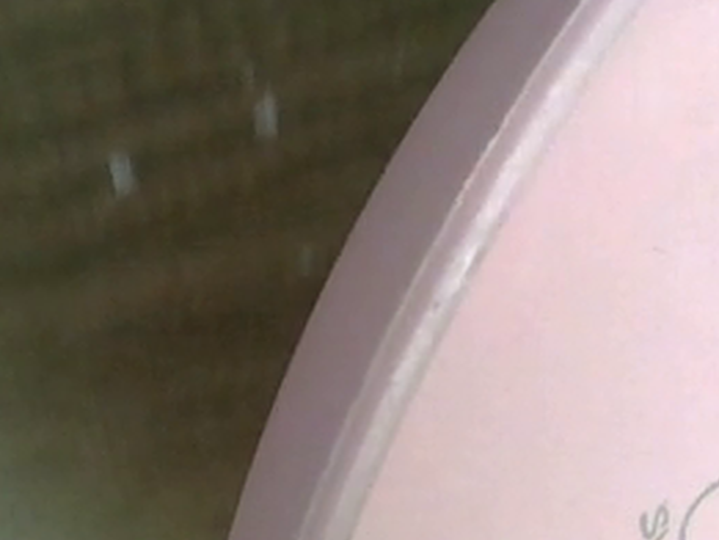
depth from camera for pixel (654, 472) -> 0.126m or so.
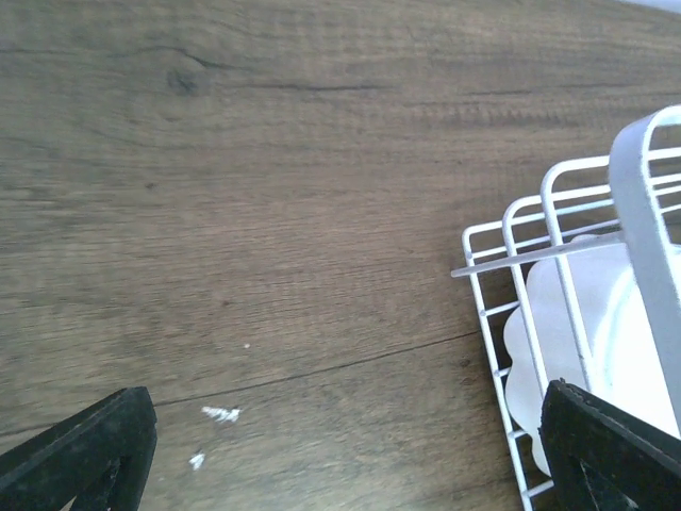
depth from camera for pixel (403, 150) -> 0.221m or so.
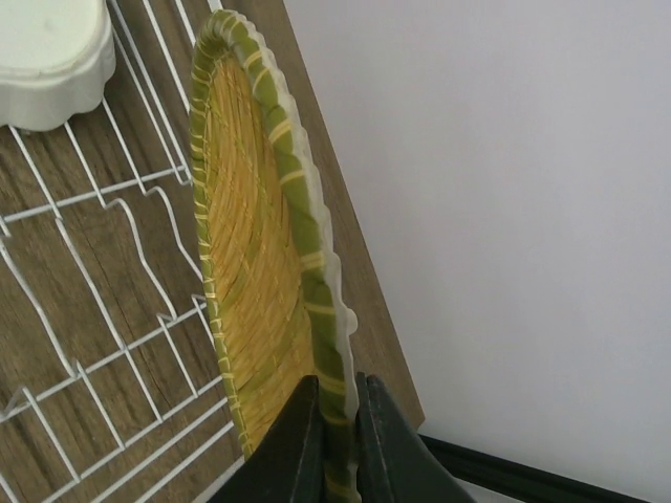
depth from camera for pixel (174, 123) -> 0.354m or so.
